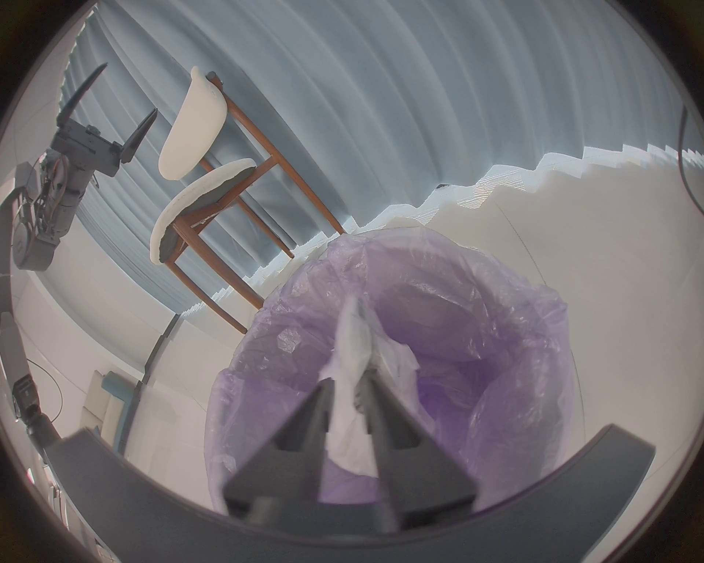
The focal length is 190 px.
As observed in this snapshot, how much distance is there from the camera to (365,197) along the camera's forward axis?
61.5 cm

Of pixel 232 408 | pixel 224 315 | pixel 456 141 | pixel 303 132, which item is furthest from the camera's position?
pixel 224 315

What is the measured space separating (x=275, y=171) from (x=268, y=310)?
672 mm

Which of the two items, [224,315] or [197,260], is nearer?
[224,315]

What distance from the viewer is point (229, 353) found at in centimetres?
68.3

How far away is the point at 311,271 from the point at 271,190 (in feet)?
2.322

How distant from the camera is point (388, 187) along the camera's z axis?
23.11 inches

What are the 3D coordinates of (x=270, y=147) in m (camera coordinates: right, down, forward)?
(-0.249, -0.414, 0.479)

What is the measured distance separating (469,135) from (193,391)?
4.749 ft

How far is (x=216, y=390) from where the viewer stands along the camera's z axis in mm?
130

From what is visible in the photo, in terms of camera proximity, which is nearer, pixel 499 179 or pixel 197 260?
pixel 499 179

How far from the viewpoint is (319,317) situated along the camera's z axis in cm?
17.2

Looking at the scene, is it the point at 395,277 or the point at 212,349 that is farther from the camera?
the point at 212,349

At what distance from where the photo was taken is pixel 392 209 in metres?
0.659

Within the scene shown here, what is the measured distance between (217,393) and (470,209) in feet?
2.071

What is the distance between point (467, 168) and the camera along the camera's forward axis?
1.383 feet

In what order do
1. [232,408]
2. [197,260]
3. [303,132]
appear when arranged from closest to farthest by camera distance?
1. [232,408]
2. [303,132]
3. [197,260]

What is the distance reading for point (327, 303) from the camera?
165mm

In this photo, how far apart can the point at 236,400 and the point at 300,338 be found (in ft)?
0.261

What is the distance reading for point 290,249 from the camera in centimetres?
90.6

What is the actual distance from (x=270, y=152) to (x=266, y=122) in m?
0.120

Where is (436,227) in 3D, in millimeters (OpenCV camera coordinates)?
(239, -150, 490)

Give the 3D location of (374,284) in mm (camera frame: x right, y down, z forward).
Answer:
(18, 2, 143)
